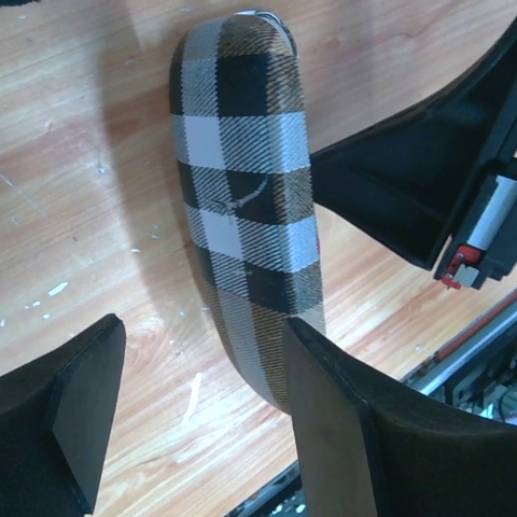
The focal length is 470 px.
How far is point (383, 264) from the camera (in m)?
0.31
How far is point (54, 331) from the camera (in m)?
0.21
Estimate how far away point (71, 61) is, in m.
0.17
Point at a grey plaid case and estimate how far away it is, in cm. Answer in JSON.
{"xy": [235, 80], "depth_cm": 16.6}
